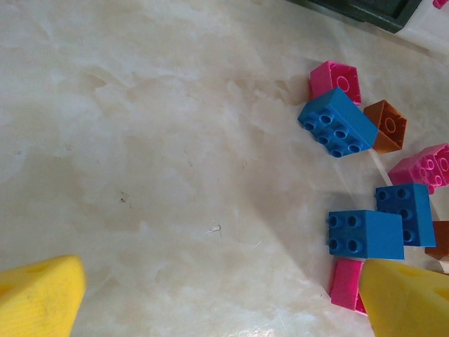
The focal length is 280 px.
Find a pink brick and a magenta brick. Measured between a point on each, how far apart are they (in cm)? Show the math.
Pink brick: at (428, 168), depth: about 23.8 cm
Magenta brick: at (331, 75), depth: about 21.3 cm
Offset across the image: about 11.9 cm
Depth offset = 23.8 - 21.3 = 2.5 cm
Straight-line distance = sqrt(offset across the image^2 + depth offset^2) = sqrt(11.9^2 + 2.5^2) = 12.2 cm
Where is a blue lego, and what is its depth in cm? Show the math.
Location: (332, 119)
Opposite edges: (313, 99), (361, 150)
Span in pixels = sqrt((361 - 313)^2 + (150 - 99)^2) = 70 px
True span: about 5.1 cm
Distance from the camera = focal length * true span / span in pixels = 280 * 5.1 / 70 = 20.4 cm
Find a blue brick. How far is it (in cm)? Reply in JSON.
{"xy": [367, 234], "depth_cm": 17.8}
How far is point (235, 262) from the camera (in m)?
0.169
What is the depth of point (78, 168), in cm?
14.2
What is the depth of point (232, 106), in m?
0.189
